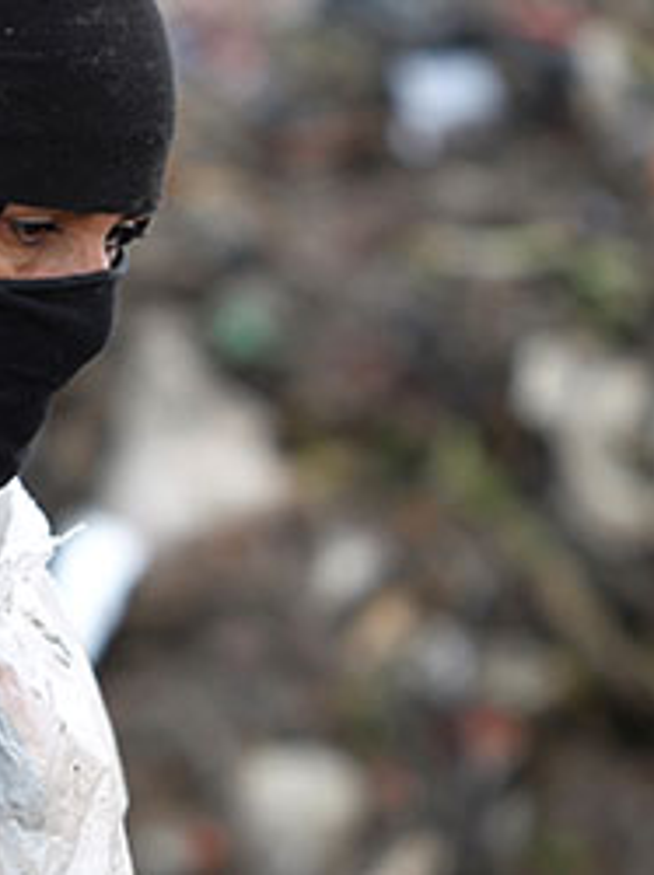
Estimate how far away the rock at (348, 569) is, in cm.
691.4
